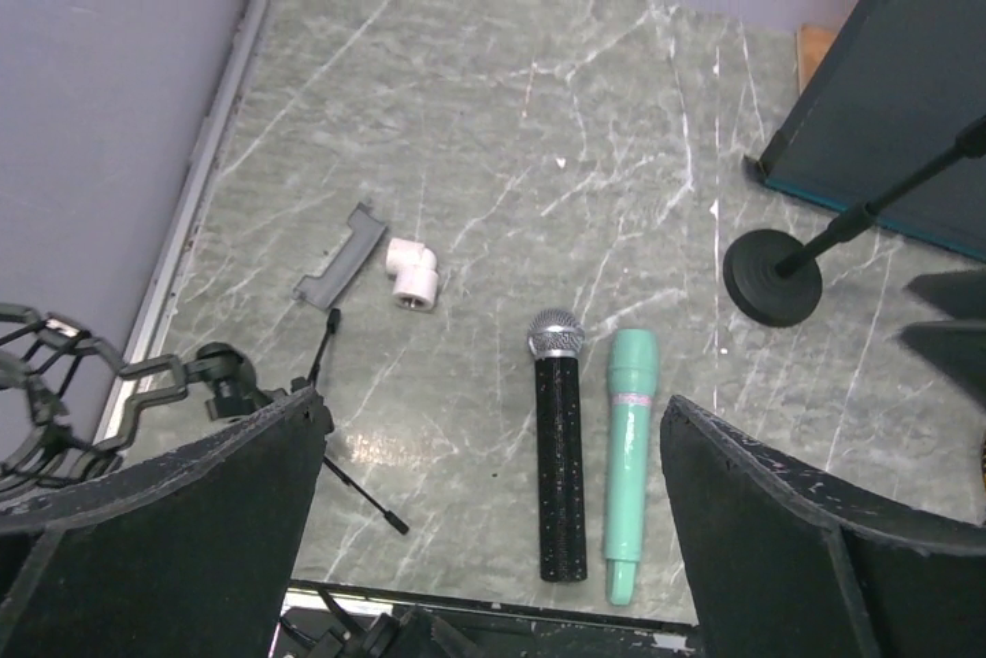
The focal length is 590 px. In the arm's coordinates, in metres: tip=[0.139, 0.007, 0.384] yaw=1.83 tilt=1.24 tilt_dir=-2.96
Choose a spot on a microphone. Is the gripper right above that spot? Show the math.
Microphone: at (556, 332)
Going straight down, the gripper lands at: (416, 499)
Gap right in the picture ≈ 0.108 m
Gap up in the picture ≈ 0.139 m
Picture right, in the arm's axes = (cos(yaw), sin(yaw)) = (cos(1.83), sin(1.83)) = (-0.256, 0.967)
Picture up, in the arm's axes = (-sin(yaw), cos(yaw)) = (-0.967, -0.256)
Move = gap right × picture right + gap up × picture up = 0.108 × (-0.256, 0.967) + 0.139 × (-0.967, -0.256) = (-0.162, 0.069) m
New position = tip + move = (0.139, 0.007) + (-0.162, 0.069) = (-0.023, 0.076) m
Length of the move = √((-0.162)² + 0.069²) = 0.176 m
Lined up (within 0.02 m)? 0.176 ≥ 0.02, so no
